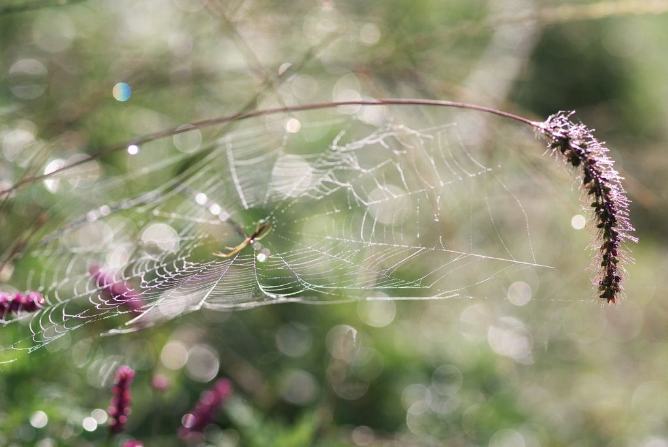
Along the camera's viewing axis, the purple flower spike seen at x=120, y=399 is 293 millimetres out.
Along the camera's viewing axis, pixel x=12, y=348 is 329 millimetres out.
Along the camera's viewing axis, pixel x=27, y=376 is 356 millimetres out.
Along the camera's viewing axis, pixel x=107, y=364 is 418 millimetres out.
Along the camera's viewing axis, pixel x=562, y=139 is 262 millimetres out.
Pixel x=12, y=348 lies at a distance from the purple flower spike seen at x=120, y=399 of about 67 millimetres.
